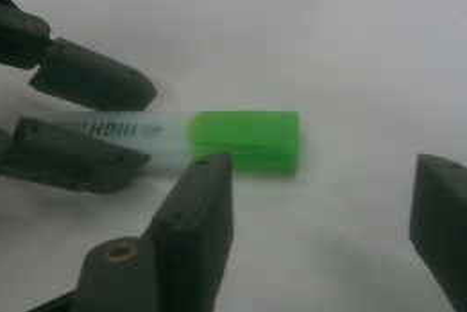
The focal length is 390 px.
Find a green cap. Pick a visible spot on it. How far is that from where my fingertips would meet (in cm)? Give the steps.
Where the fingertips would meet: at (318, 176), depth ≈ 11.2 cm
Green cap: at (253, 133), depth ≈ 14.9 cm
Forward = object depth - fingertip depth = 14.9 - 11.2 = 3.7 cm
Right of the fingertips ≈ -2.2 cm
Down from the fingertips ≈ -1.4 cm
Total distance = √(forward² + right² + down²) = √(3.7² + (-2.2)² + (-1.4)²) = 4.5 cm
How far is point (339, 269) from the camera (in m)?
0.135
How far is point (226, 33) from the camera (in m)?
0.204
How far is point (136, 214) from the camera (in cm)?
15.2
